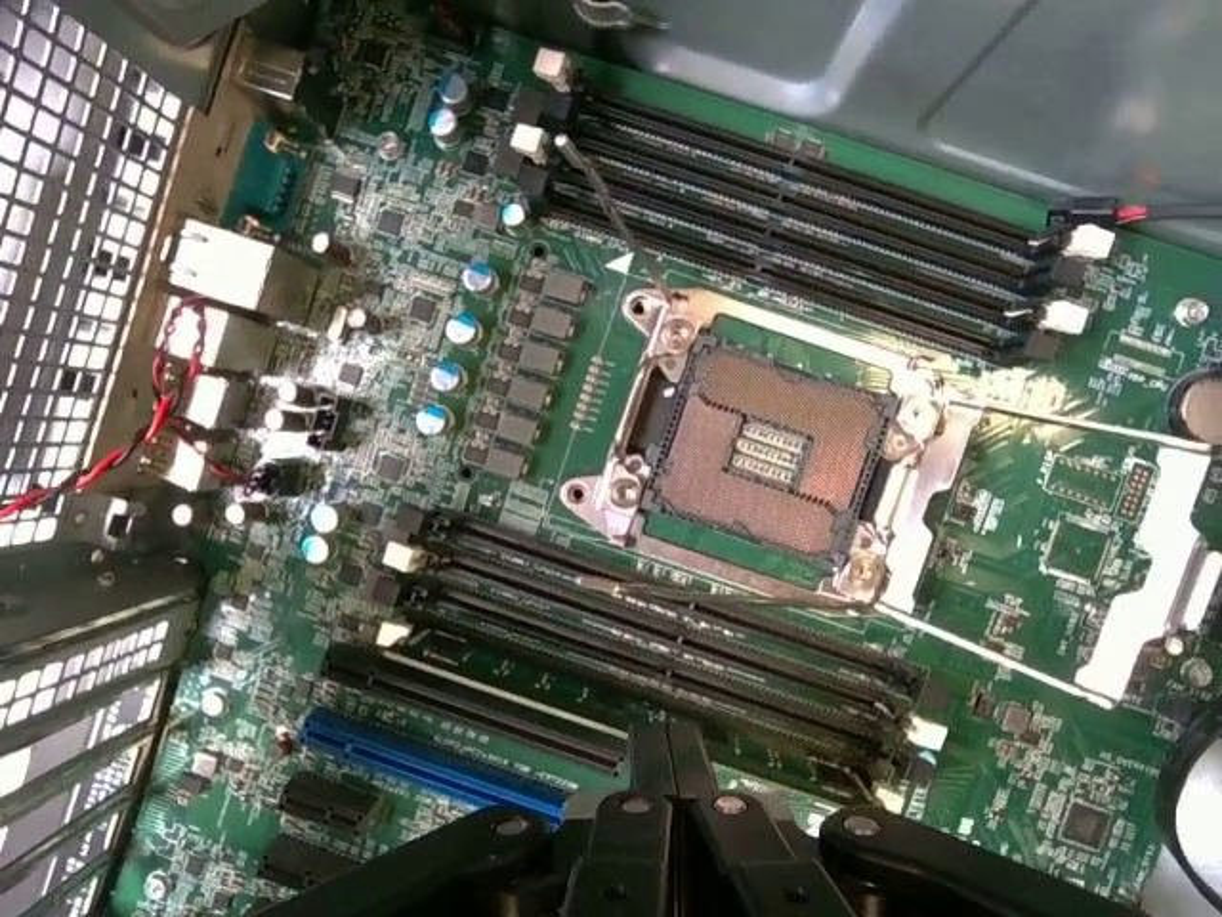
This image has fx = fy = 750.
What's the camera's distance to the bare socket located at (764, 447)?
8.4 in
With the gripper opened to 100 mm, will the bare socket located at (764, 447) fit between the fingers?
Yes
